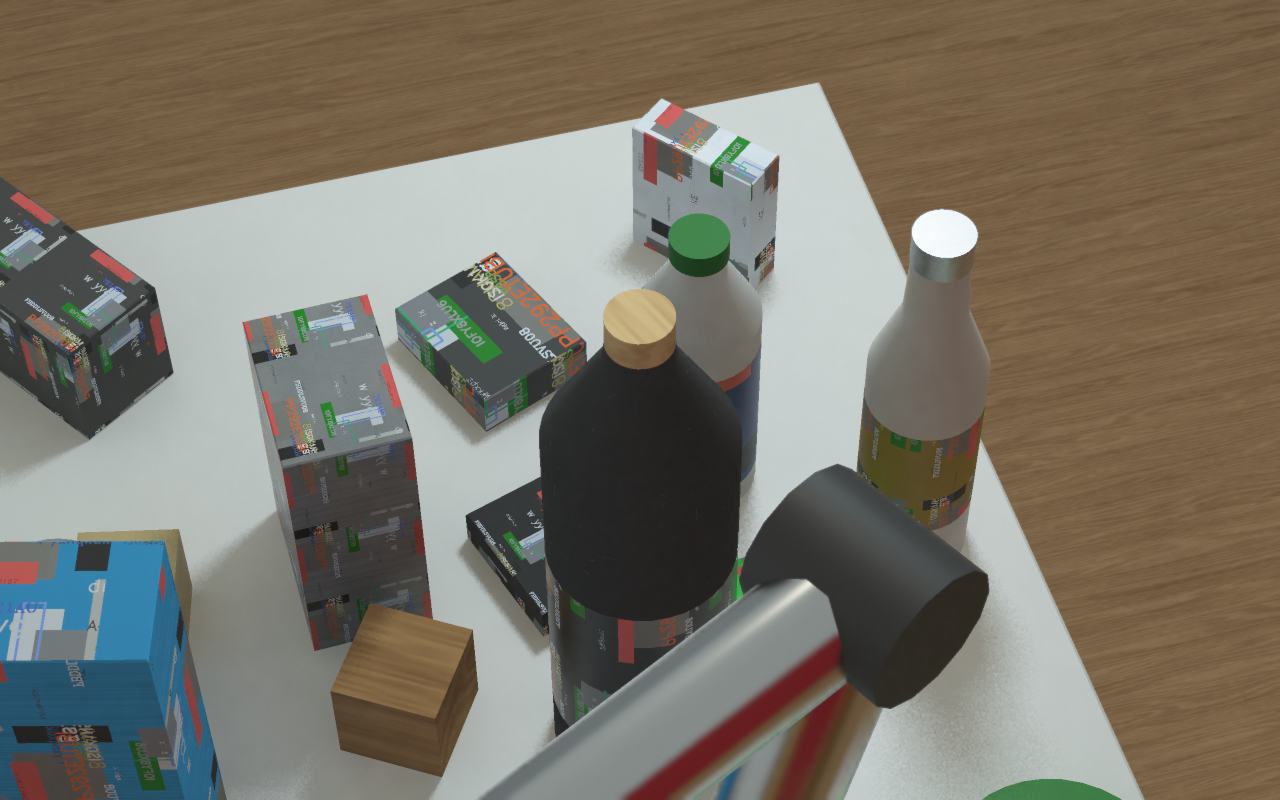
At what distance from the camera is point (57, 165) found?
273.9 centimetres

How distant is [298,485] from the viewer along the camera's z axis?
126.5 centimetres

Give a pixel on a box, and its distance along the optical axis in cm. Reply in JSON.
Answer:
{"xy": [491, 340], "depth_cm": 146.6}

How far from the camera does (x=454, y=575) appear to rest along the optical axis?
4.594ft

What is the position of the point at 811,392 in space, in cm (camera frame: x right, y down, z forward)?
(9.4, -0.4, 147.7)

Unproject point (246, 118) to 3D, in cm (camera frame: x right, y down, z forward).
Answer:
(-40.6, -29.1, 278.0)

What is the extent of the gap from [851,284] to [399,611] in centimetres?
35.7

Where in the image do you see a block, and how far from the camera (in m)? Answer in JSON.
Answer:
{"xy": [405, 689], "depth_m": 1.293}

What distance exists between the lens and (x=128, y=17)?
287.6 cm

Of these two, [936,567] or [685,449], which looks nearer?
[936,567]

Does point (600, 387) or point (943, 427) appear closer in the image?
point (600, 387)

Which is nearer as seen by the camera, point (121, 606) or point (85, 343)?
point (121, 606)

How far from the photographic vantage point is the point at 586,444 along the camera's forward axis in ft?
3.709

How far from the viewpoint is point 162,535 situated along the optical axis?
1.354m

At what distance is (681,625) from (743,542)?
8.40 inches

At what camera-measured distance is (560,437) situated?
1143mm

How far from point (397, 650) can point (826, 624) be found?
18.40 inches

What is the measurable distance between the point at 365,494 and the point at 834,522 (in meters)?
0.444

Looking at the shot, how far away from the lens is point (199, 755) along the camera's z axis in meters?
1.226
